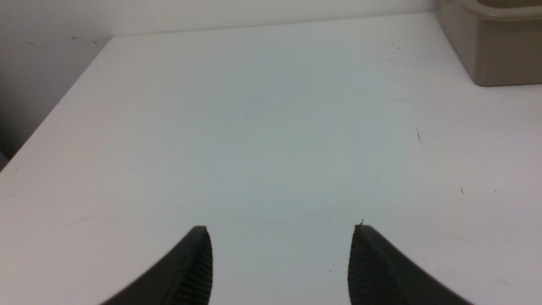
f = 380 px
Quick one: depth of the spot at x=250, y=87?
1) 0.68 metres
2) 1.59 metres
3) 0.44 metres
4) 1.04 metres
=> 3
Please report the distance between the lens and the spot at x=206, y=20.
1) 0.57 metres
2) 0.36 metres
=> 1
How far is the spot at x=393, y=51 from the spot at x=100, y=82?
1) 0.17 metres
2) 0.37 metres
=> 2
